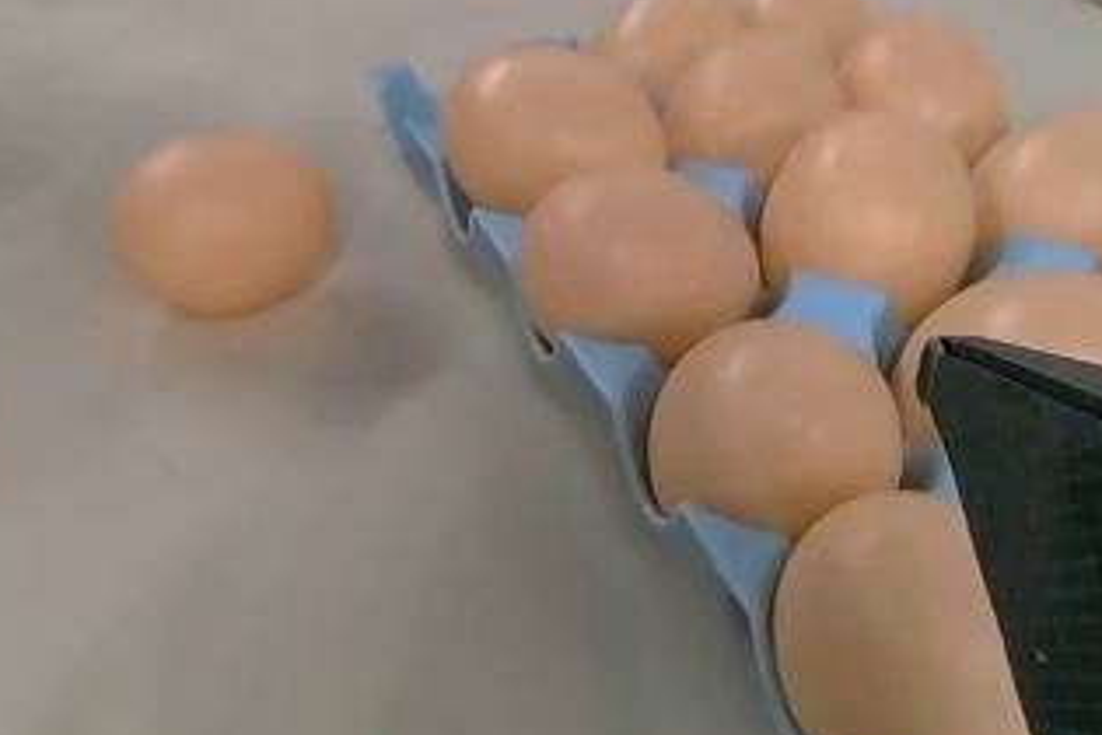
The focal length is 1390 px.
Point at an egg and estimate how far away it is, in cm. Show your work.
Location: (771, 421)
Endpoints: (658, 401), (902, 450)
Apparent size = √((902 − 658)² + (450 − 401)²) = 249 px
Real size ≈ 4.0 cm
Distance from the camera = focal length × real size / apparent size = 1390 × 4.0 / 249 = 22.3 cm
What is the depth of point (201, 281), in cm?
30.5
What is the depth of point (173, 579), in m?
0.248
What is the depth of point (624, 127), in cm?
30.6
